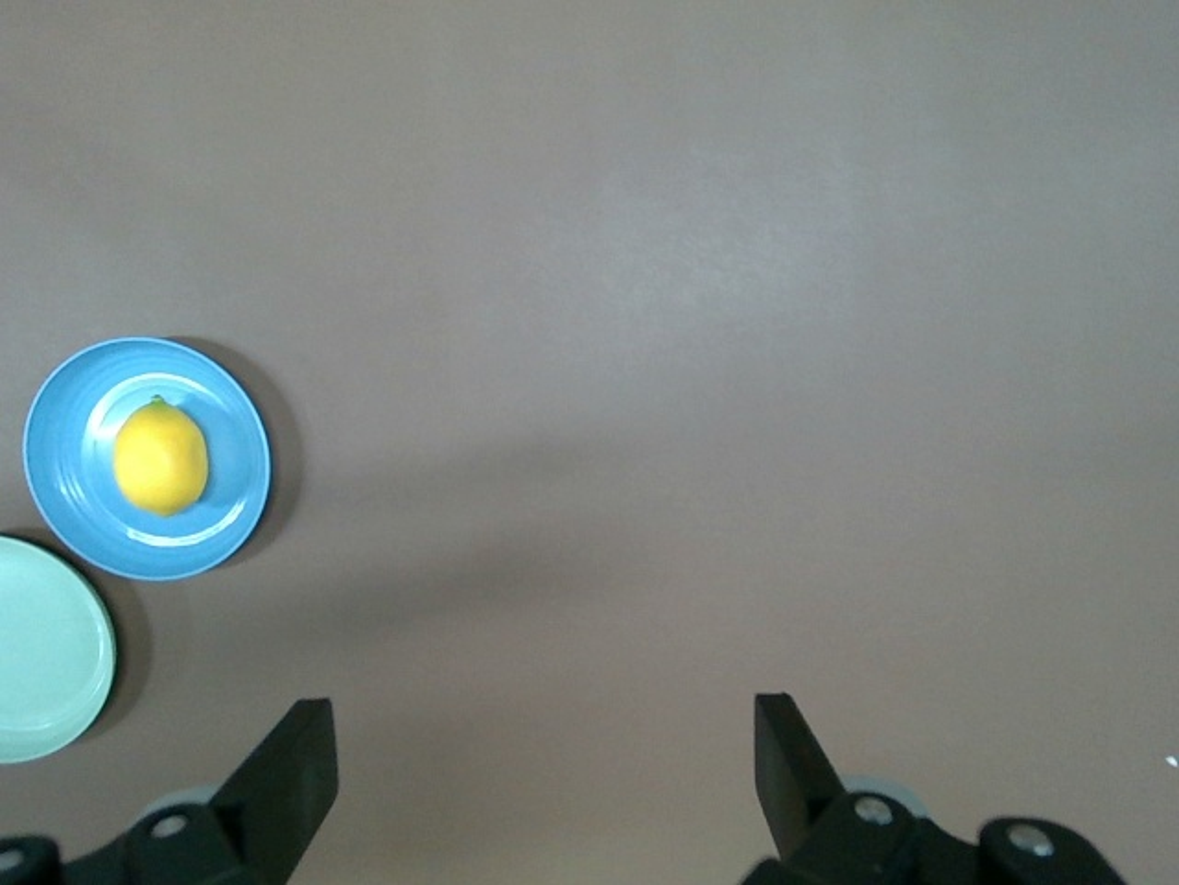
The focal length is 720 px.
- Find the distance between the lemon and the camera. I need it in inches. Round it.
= 21
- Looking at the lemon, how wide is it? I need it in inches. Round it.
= 3
